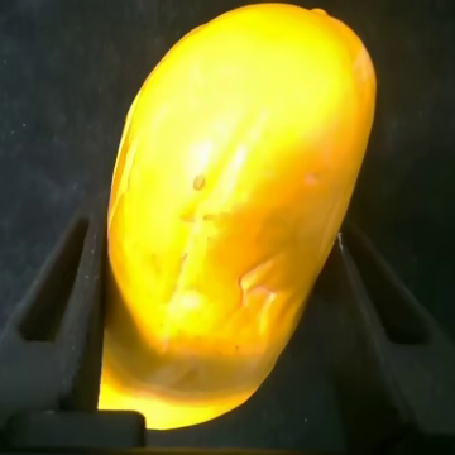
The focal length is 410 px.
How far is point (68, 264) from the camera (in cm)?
10.7
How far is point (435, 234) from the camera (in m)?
0.127
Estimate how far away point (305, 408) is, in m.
0.148
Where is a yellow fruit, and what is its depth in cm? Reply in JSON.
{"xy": [250, 115], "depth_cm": 8.3}
